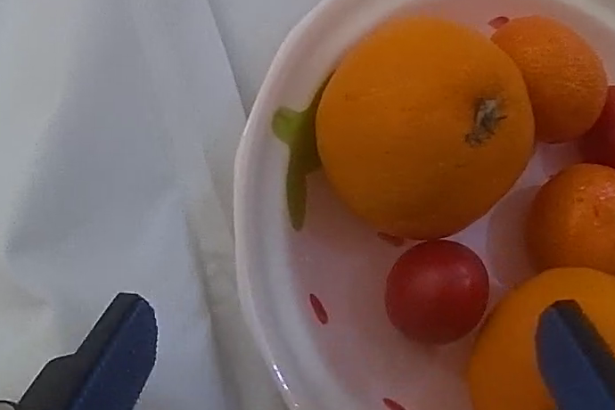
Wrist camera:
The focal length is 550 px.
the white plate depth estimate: 15.1 cm.
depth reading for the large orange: 12.6 cm.
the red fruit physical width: 3.1 cm.
